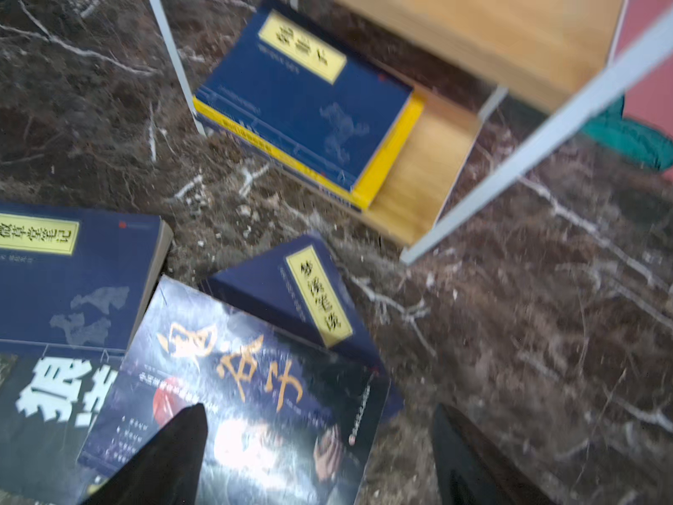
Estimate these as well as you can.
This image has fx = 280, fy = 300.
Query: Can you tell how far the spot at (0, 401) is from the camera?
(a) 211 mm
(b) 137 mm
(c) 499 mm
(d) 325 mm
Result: a
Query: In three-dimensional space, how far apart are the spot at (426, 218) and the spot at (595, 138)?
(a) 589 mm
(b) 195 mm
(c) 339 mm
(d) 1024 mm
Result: c
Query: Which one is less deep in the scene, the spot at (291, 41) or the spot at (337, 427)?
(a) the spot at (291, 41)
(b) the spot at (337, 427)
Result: b
